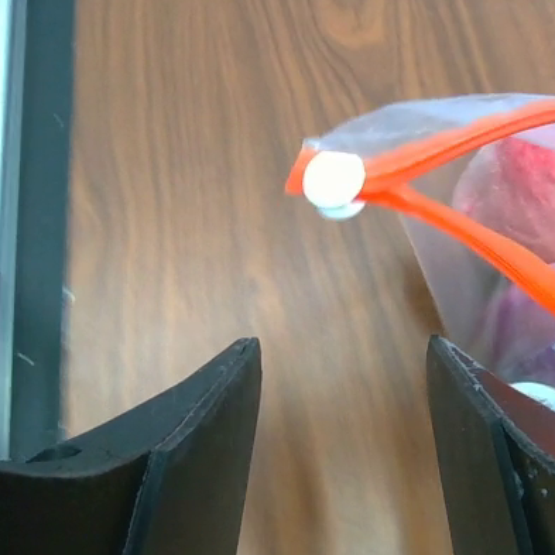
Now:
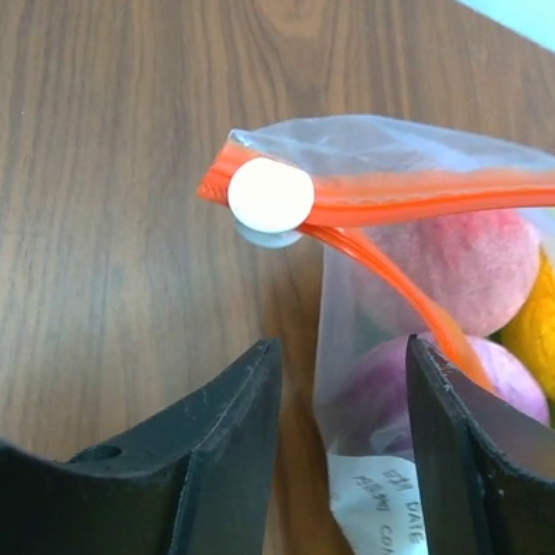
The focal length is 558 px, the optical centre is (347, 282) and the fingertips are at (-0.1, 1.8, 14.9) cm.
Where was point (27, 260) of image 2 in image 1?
[183, 288]
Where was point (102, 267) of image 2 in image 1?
[239, 282]
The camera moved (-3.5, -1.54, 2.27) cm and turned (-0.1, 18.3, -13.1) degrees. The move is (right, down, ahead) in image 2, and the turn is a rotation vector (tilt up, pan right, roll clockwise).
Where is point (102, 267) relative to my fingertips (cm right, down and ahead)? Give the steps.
Same point in image 1: (239, 282)
Lens distortion: small
Without the rotation = (239, 282) rotated by (0.1, -18.3, 13.1) degrees = (40, 231)
Disparity in x = 40 - 102 = -62 px
Pixels from centre = 40 - 347 = -307 px
Depth = (focal length * move right - pixels from centre * move ahead) / disparity = (558 * (-3.5) - (-307) * 2.27) / (-62) = (-1953 - (-696.89)) / (-62) = -1256.11 / (-62) = 20.3 cm
Right of the camera = (x - centre x) * depth / focal length = (102 - 347) * 20.3 / 558 = -8.9 cm
Down from the camera = (y - centre y) * depth / focal length = (267 - 282) * 20.3 / 558 = -0.5 cm
Offset = (right, down, depth) - fingertips = (-8.9, -0.5, 20.3) - (-0.1, 1.8, 14.9) = (-8.8, -2.3, 5.4) cm
Between the fingers? no
